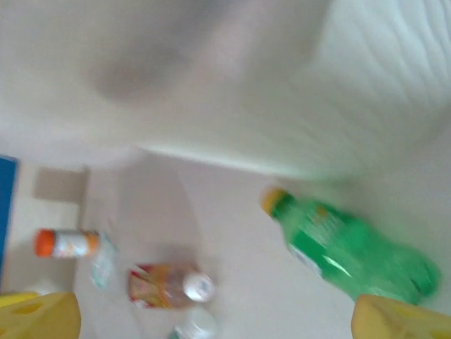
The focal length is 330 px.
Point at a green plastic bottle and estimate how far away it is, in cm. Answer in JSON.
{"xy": [330, 241], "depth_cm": 25.9}
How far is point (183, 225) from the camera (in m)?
0.485
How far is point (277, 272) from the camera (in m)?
0.360
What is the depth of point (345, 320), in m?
0.301
